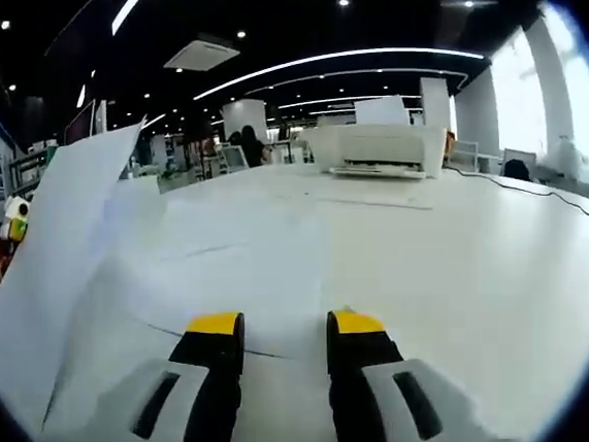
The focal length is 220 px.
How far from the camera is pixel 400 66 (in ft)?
11.814

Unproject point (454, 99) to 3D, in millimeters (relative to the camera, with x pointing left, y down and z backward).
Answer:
(-4440, -3267, -4035)

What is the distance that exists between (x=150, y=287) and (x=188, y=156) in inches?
199.39

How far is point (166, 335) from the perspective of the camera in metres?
0.108

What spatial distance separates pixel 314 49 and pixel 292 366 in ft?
14.777

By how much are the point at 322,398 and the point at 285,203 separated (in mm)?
328

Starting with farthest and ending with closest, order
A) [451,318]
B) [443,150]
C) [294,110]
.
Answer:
[294,110] → [443,150] → [451,318]

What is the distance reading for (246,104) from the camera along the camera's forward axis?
483.3 cm

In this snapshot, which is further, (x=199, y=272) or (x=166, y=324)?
(x=199, y=272)

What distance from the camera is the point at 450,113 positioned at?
3.750 metres

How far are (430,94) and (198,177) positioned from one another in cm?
587.9

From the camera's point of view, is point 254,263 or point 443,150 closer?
point 254,263

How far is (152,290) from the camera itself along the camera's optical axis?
0.500ft

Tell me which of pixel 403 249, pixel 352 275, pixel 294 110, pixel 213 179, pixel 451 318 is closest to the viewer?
pixel 451 318

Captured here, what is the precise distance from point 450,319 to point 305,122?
552.9 cm

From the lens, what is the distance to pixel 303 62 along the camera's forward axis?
343.4 centimetres

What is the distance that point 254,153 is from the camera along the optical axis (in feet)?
9.818

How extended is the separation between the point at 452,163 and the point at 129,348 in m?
3.219

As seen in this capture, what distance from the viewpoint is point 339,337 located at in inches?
3.10

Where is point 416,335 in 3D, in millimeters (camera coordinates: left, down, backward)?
(-71, 66, -99)

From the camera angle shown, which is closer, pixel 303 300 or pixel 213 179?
pixel 303 300

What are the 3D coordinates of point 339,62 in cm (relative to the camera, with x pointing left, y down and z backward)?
(-103.2, -342.9, -372.6)

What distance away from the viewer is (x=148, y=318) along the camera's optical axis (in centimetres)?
11.9
